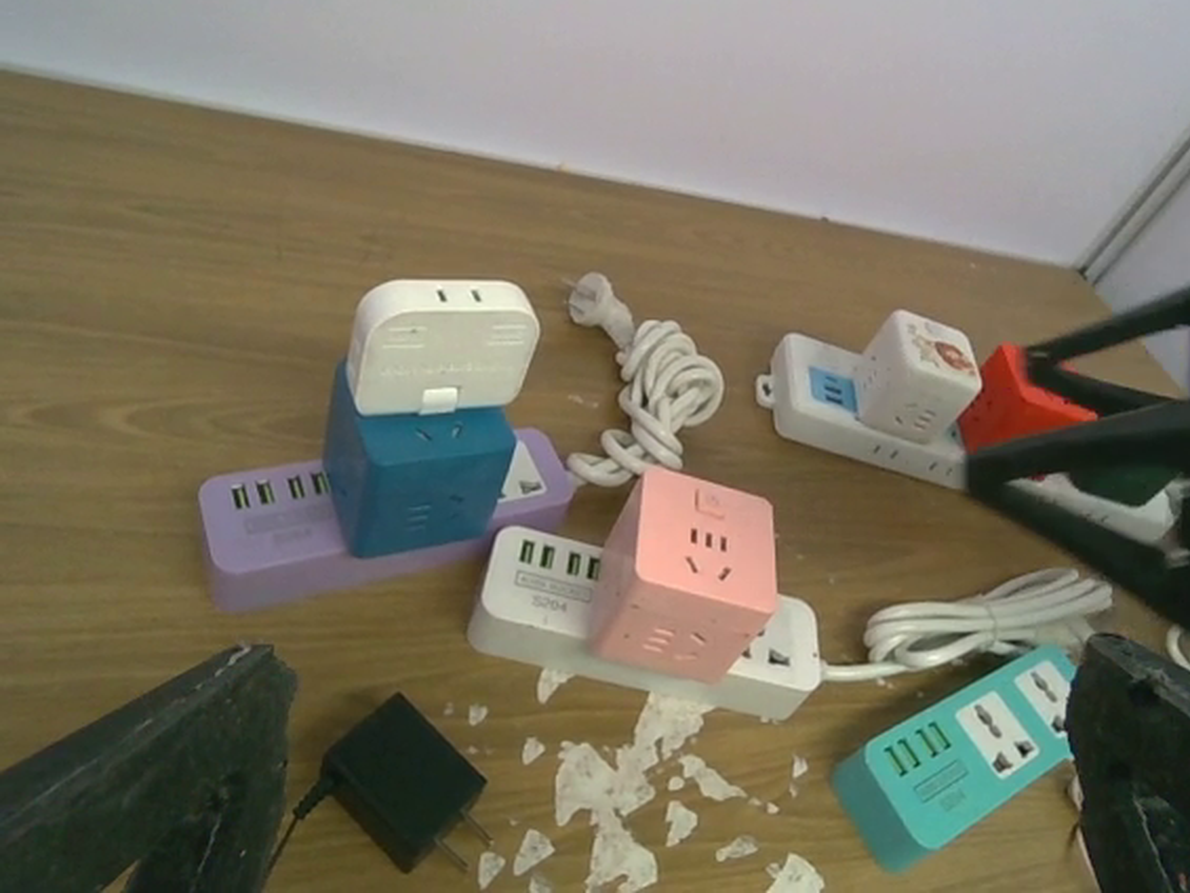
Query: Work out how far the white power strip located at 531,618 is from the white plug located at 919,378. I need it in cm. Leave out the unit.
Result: 27.2
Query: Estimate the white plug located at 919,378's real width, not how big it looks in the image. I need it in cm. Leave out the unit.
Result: 7.3
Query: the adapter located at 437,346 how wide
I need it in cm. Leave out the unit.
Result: 6.6
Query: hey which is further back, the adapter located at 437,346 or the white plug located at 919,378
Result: white plug
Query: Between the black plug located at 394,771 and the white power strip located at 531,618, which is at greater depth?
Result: white power strip
